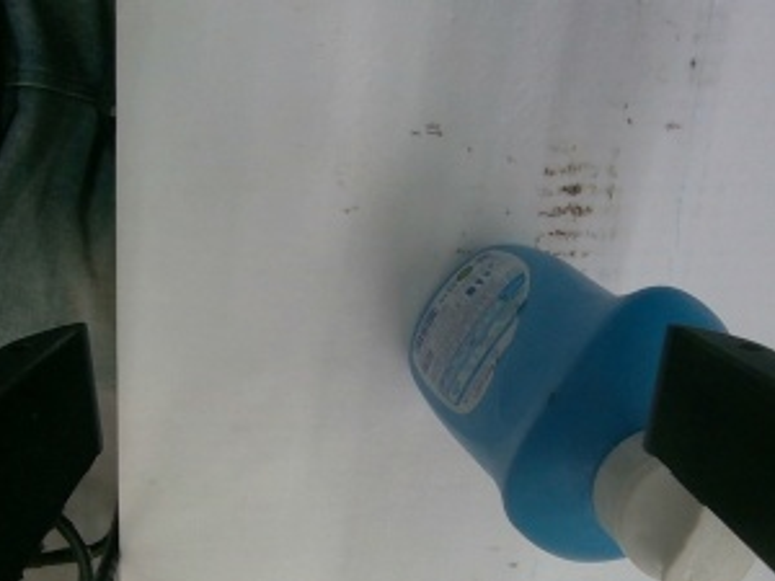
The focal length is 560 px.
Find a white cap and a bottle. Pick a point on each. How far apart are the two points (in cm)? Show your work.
White cap: pixel (672, 535), depth: about 11.6 cm
Bottle: pixel (536, 355), depth: about 17.4 cm
Difference in the image plane: about 3.3 cm
Depth difference = 17.4 - 11.6 = 5.8 cm
Distance = sqrt(difference in the image plane^2 + depth difference^2) = sqrt(3.3^2 + 5.8^2) = 6.7 cm
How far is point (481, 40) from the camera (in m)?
0.281
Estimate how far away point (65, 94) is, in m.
0.391
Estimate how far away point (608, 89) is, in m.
0.287
